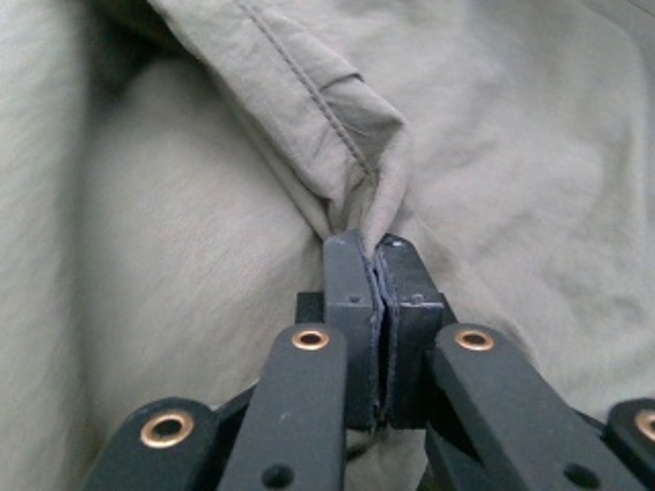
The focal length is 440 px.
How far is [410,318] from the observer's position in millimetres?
80

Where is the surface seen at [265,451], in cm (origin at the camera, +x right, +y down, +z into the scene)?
(-0.7, 2.4, 5.1)

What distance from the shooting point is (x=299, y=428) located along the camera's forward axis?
55mm

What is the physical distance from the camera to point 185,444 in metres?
0.054

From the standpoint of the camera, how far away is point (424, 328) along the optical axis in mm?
80

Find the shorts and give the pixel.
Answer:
[555, 174]

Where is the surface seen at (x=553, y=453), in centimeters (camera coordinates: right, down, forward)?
(2.6, 2.4, 5.0)

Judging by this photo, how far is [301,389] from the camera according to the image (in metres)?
0.062

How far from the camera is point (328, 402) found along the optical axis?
0.195 ft

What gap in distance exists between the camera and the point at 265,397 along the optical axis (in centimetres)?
6.0

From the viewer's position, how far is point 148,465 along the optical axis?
50 mm
